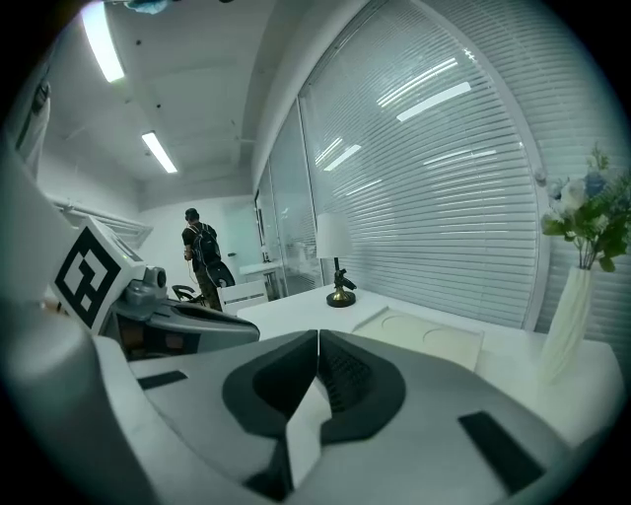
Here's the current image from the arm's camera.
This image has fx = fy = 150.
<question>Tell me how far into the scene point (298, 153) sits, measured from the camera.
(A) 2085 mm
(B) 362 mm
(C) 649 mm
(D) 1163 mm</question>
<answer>(D)</answer>
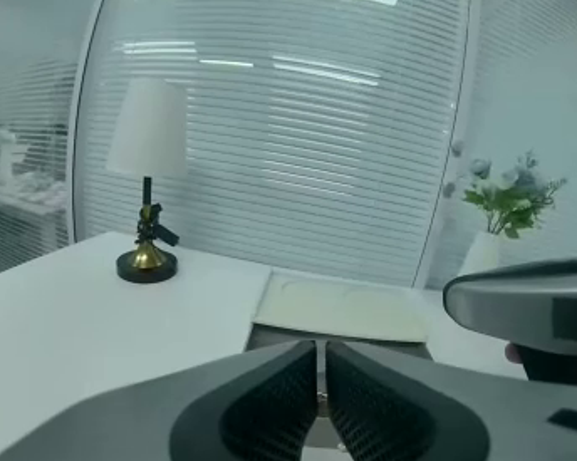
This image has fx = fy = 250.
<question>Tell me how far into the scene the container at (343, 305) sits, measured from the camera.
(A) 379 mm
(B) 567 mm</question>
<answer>(A)</answer>
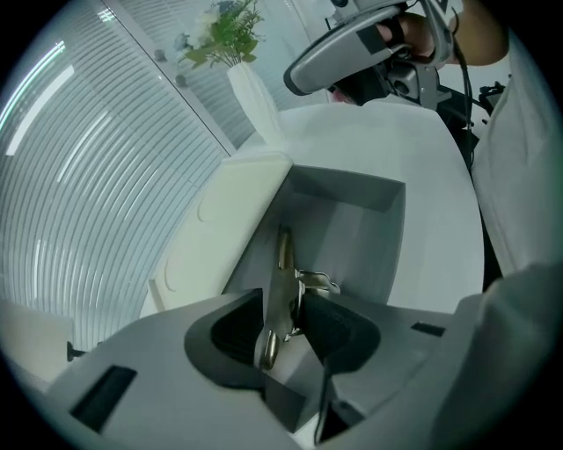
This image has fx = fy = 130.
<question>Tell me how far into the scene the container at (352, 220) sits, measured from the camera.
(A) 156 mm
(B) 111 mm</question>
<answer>(A)</answer>
